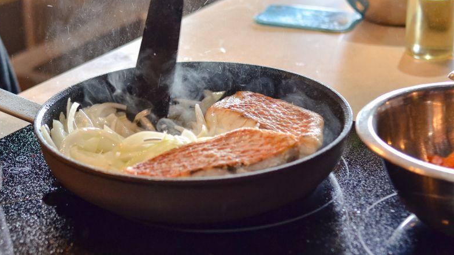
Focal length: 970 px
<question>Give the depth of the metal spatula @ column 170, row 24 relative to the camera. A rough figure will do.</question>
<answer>Approximately 95 cm.</answer>
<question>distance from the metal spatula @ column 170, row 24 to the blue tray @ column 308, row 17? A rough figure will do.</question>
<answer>That's roughly 39 cm.</answer>
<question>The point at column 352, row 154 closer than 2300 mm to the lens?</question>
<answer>yes</answer>
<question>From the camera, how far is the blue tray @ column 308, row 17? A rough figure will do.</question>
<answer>129 cm.</answer>
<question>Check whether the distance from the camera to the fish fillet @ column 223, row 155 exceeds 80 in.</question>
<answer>no</answer>
